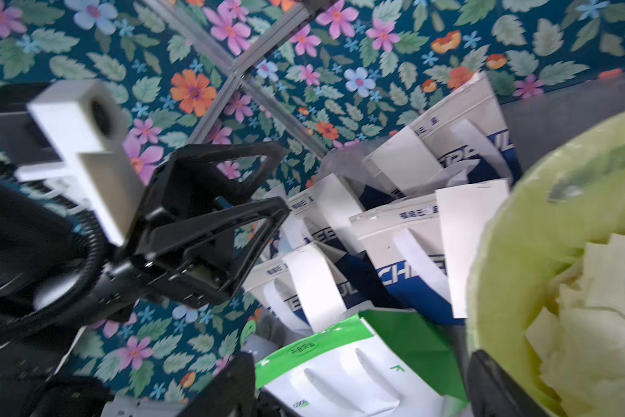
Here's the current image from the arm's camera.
Should the TCP slide left or right to align with the paper at 467,204? right
how far ahead along the gripper direction is the paper at 467,204 199 mm
